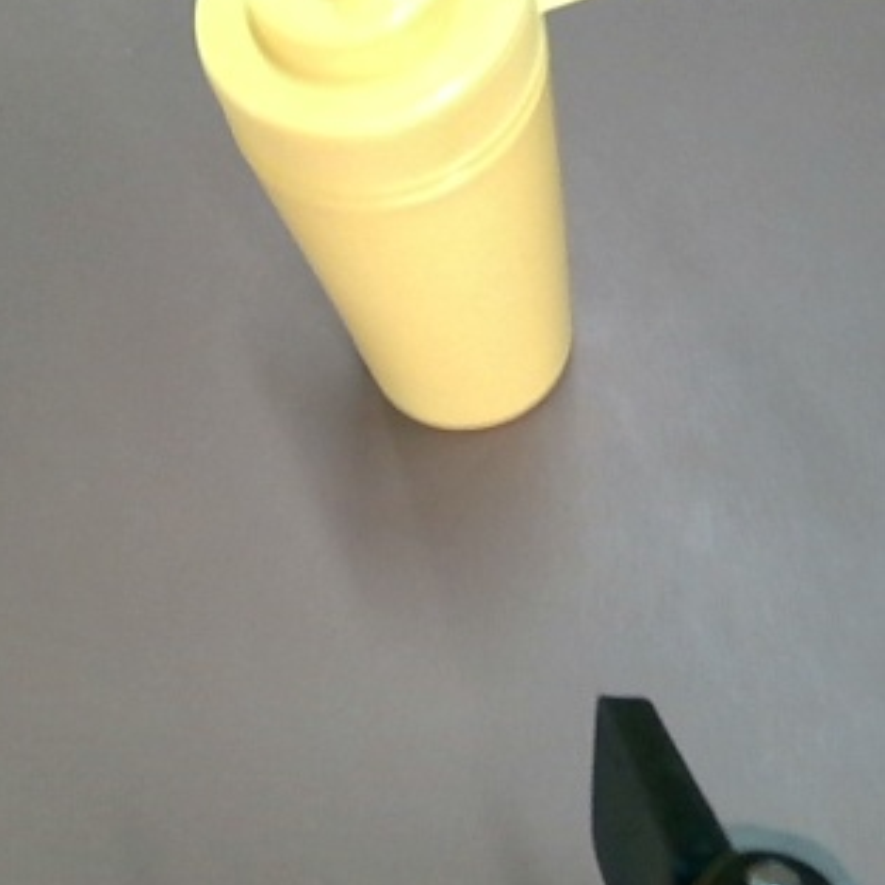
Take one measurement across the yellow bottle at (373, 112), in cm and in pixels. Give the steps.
Real span: about 5.7 cm
Edges: (236, 135), (545, 84)
Apparent span = sqrt((545 - 236)^2 + (135 - 84)^2) = 313 px
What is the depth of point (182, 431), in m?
0.349
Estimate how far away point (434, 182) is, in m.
0.199
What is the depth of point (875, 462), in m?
0.299
